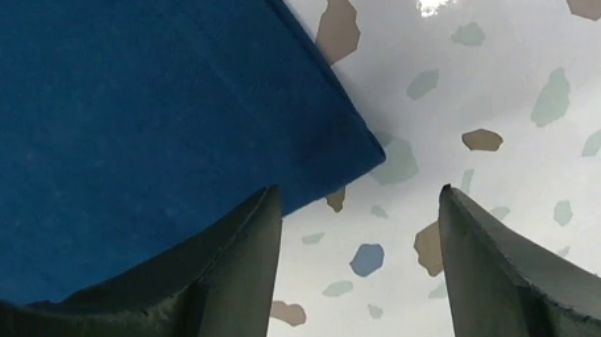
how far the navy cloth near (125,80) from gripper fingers 7.6 cm
